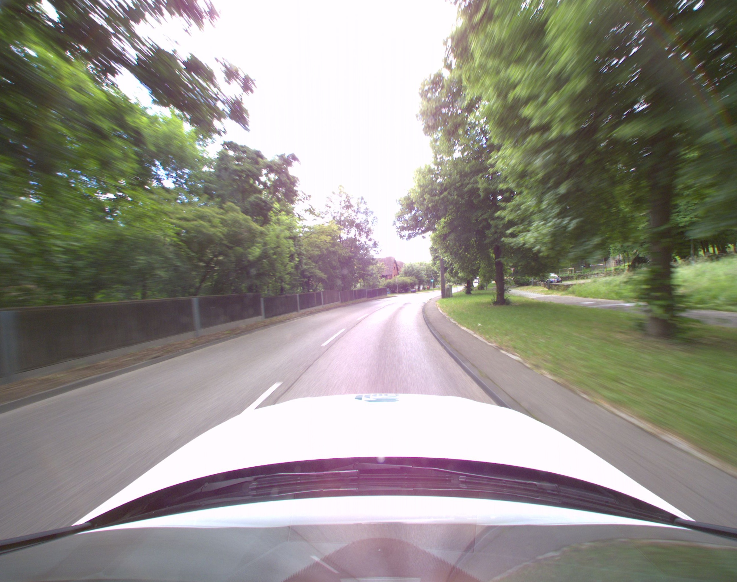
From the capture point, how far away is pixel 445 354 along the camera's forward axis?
625 centimetres

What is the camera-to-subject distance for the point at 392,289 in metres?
64.5

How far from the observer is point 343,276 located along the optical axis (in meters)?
30.0

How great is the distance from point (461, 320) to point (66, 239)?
1242 cm

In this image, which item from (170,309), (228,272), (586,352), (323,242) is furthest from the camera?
(323,242)

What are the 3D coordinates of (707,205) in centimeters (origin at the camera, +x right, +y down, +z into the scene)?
(449, -112, 371)

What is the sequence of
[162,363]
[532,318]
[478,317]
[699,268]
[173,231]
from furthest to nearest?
[699,268] → [478,317] → [532,318] → [173,231] → [162,363]

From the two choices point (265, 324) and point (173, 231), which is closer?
point (173, 231)

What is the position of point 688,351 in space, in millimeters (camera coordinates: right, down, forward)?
(5264, 1016, 4604)

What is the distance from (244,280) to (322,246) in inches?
366

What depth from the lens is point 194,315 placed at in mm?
8047

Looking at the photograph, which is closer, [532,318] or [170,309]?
[170,309]

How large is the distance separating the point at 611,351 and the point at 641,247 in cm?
213

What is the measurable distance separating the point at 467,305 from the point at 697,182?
13066 millimetres

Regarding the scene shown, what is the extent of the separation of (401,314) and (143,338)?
38.8 ft

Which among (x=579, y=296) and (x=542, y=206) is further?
(x=579, y=296)

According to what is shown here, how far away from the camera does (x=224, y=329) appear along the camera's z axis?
936cm

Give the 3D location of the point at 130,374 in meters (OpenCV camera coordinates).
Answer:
(-4.62, 1.59, 5.24)

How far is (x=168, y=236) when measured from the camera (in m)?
8.12

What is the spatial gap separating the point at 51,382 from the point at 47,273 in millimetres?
4325

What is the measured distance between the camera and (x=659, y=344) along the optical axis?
5.07m

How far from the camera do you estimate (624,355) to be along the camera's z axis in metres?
4.49

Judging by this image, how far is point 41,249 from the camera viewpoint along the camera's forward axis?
21.7 feet
